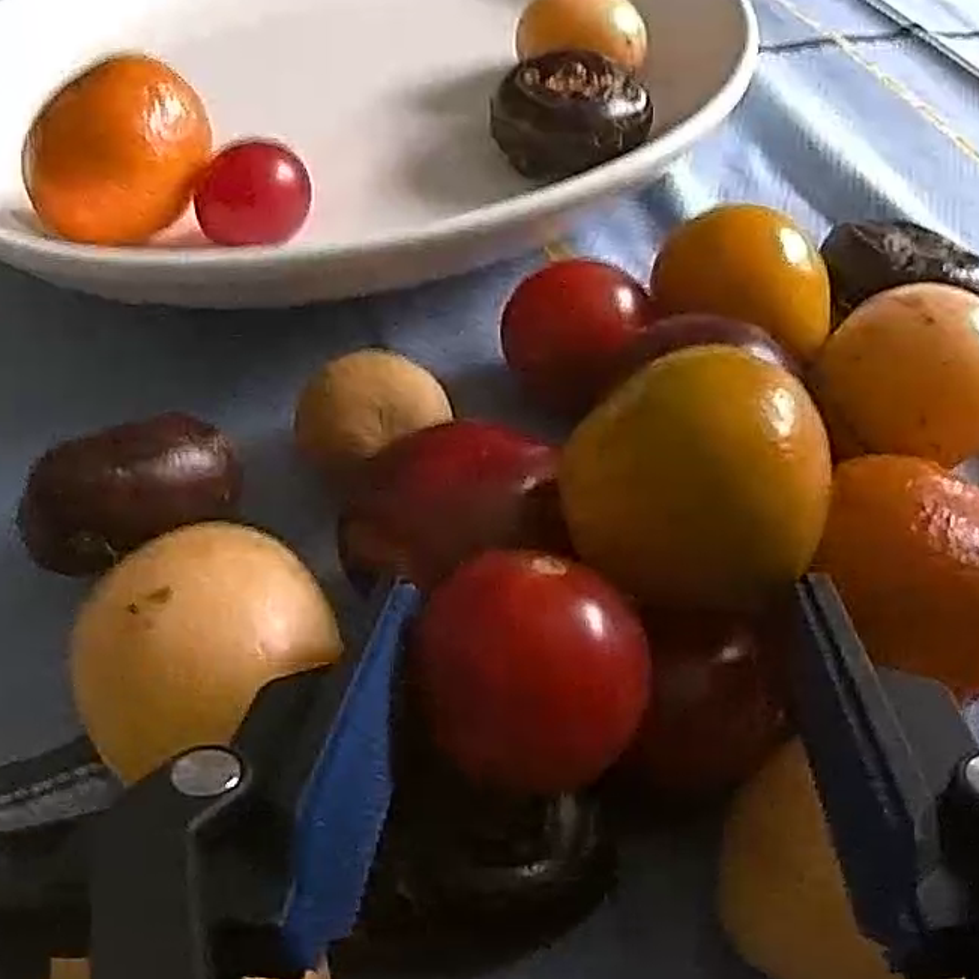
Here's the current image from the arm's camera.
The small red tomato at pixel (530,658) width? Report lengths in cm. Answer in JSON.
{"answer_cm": 2.9}
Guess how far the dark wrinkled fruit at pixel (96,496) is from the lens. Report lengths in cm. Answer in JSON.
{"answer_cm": 12.7}
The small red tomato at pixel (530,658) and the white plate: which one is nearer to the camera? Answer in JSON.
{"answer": "small red tomato"}
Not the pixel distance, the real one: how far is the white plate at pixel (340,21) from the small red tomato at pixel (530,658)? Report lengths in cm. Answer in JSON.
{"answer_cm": 26.4}
